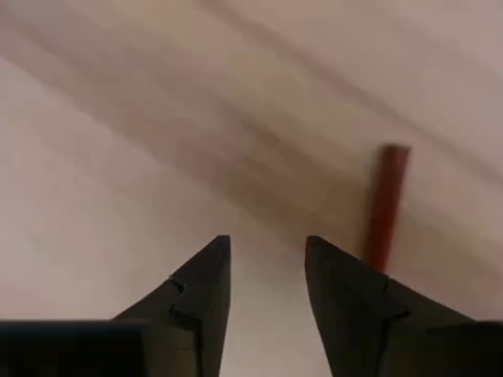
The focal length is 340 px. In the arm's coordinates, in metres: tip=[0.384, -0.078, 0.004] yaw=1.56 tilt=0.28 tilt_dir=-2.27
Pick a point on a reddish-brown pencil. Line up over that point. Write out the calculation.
Reddish-brown pencil: at (394, 152)
Where the gripper would land: (274, 242)
Offset right in the picture ≈ 0.036 m
Offset up in the picture ≈ 0.031 m
Picture right, in the arm's axes = (cos(yaw), sin(yaw)) = (cos(1.56), sin(1.56)) = (0.011, 1.000)
Picture up, in the arm's axes = (-sin(yaw), cos(yaw)) = (-1.000, 0.011)
Move = offset right × picture right + offset up × picture up = 0.036 × (0.011, 1.000) + 0.031 × (-1.000, 0.011) = (-0.031, 0.036) m
Target = tip + move = (0.384, -0.078) + (-0.031, 0.036) = (0.353, -0.042) m
Distance to move = √((-0.031)² + 0.036²) = 0.048 m
Lined up before moving (within 0.02 m)? 0.048 ≥ 0.02, so no
